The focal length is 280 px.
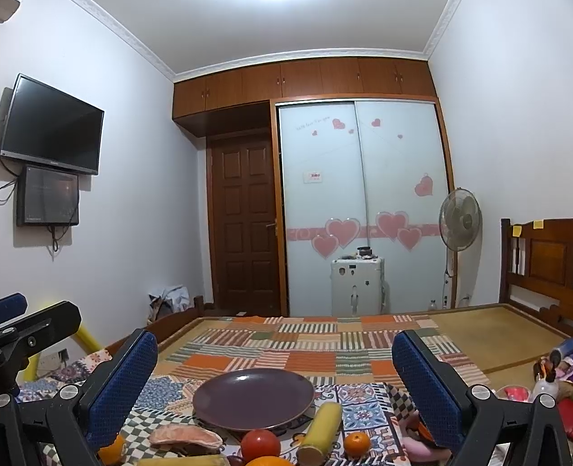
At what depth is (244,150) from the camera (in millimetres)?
3046

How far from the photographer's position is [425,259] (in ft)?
7.088

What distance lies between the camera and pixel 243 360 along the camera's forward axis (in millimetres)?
973

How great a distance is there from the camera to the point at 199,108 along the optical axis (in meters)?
2.451

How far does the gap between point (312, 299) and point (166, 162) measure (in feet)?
6.024

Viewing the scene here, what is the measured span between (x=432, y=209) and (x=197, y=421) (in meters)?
2.339

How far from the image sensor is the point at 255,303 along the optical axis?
3.000m

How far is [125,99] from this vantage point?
1.727 meters

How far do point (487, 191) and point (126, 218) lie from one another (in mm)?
2584

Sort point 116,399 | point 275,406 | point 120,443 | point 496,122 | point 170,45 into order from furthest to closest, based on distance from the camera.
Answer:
point 170,45 → point 496,122 → point 275,406 → point 120,443 → point 116,399

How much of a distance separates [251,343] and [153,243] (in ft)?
4.767

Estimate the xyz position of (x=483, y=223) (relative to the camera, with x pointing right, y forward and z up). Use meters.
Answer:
(1.425, 1.650, 0.096)

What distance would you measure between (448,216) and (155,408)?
1.867 m

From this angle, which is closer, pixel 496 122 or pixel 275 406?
pixel 275 406

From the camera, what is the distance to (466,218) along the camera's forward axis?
5.344 feet

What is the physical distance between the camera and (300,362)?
94.0 cm

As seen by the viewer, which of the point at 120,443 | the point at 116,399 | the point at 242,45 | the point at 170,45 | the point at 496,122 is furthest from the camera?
the point at 242,45

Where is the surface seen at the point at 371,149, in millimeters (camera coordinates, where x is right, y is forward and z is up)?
(730, 2253, 719)

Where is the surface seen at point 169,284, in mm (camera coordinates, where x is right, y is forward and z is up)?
(-1064, 2345, -455)

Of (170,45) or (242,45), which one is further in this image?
(242,45)

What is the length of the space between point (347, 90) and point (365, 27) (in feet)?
2.103

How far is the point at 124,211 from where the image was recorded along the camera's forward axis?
1778 mm

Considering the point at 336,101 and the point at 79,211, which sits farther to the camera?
the point at 336,101
